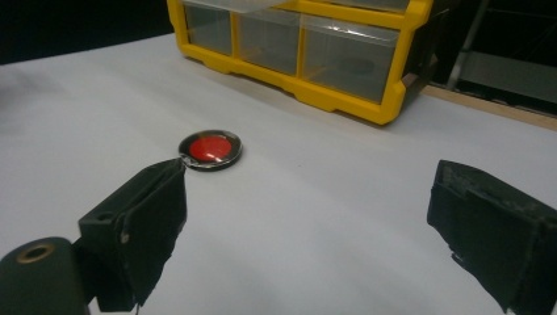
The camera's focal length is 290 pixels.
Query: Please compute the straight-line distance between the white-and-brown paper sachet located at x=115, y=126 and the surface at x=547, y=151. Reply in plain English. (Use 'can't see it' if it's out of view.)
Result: can't see it
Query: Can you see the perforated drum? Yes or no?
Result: No.
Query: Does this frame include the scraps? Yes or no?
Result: No.
